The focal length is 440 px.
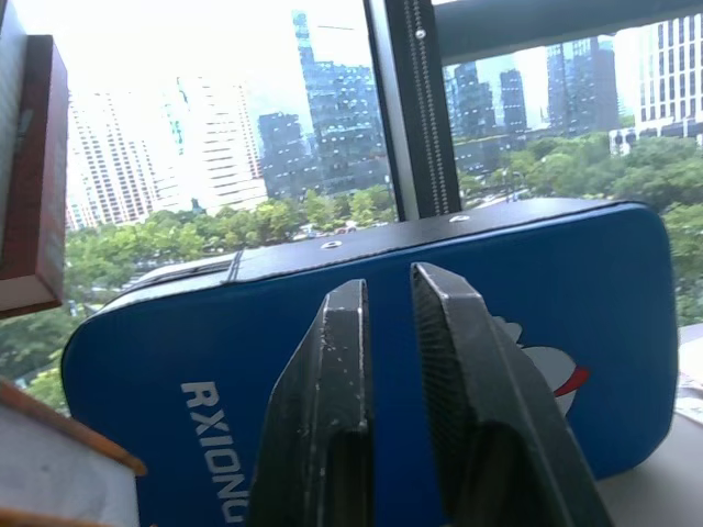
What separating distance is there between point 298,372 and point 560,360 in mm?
199

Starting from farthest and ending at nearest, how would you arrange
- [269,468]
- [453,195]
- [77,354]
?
[453,195]
[77,354]
[269,468]

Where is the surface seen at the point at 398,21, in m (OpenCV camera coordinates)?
(0.070, -0.365, 0.642)

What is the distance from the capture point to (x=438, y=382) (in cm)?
7.4

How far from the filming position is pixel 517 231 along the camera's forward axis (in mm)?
209

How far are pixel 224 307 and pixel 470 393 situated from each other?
15.3cm

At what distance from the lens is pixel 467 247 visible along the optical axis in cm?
20.4

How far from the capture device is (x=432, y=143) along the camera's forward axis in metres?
0.695

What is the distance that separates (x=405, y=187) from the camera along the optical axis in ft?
2.350

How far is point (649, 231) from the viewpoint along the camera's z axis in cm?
21.9

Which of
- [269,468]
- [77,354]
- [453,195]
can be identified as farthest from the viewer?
[453,195]

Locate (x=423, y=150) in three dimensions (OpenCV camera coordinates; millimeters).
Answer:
(116, -184, 696)

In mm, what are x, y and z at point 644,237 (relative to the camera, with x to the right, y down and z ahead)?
(150, -14, 219)

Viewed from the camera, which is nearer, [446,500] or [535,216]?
[446,500]

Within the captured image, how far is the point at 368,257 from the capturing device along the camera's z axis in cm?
19.6

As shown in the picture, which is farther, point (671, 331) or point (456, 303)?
point (671, 331)

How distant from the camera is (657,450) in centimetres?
27.3

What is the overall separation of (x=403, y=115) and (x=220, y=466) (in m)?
0.604

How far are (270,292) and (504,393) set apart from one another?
14.5cm

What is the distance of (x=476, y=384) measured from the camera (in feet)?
0.203

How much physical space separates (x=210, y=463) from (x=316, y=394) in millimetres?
177
